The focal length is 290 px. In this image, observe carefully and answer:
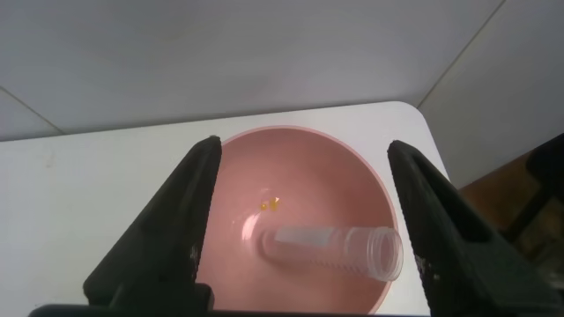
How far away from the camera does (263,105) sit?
0.297 metres

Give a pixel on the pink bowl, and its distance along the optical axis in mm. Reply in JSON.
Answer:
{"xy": [238, 176], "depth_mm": 236}

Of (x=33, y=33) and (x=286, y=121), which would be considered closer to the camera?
(x=33, y=33)

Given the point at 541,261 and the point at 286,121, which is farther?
the point at 541,261

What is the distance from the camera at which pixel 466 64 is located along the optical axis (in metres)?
0.281

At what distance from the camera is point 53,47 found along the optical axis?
0.199 meters

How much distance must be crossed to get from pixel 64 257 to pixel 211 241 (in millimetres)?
135

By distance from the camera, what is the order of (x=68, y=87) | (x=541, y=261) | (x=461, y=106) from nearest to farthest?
1. (x=68, y=87)
2. (x=461, y=106)
3. (x=541, y=261)

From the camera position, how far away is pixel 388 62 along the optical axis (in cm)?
26.1

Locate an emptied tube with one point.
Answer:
(339, 251)

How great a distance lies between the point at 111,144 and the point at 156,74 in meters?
0.102

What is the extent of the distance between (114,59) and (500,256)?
253 mm

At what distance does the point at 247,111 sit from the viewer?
303 millimetres

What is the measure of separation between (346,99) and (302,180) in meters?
0.115

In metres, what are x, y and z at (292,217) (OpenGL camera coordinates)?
(0.011, -0.048, -0.249)

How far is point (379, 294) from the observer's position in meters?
0.172

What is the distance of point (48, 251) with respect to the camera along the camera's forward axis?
245 millimetres

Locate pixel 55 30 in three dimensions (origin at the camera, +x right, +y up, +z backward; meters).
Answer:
(-0.149, 0.087, -0.187)

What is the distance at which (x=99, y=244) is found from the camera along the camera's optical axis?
0.814ft
